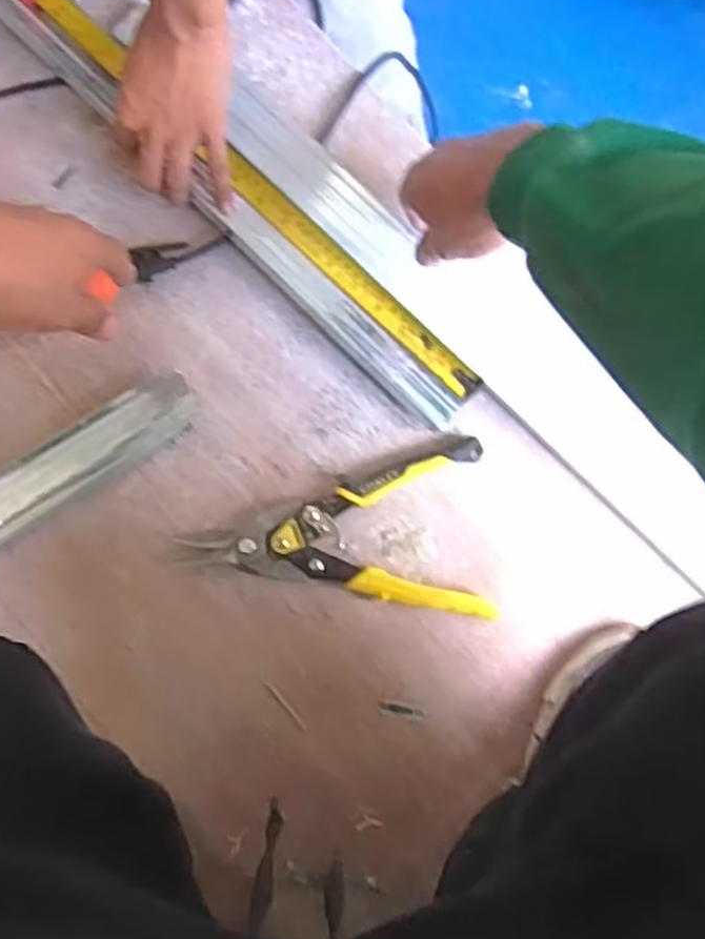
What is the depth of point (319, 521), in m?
0.619
